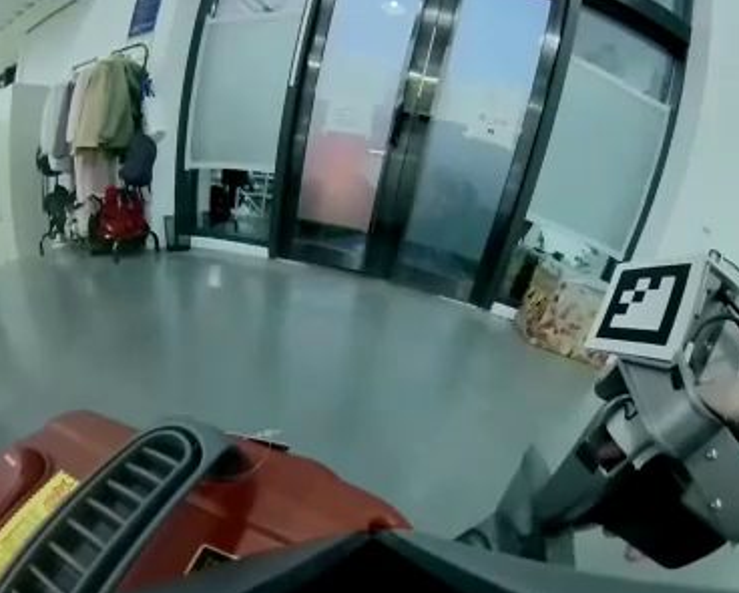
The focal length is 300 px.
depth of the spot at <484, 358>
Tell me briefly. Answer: Looks like 4.2 feet.
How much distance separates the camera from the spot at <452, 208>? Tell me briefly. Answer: Looks like 6.6 feet.
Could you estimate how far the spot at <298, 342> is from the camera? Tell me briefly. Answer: 3.6 feet.
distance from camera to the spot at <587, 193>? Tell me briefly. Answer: 6.0 feet, roughly.
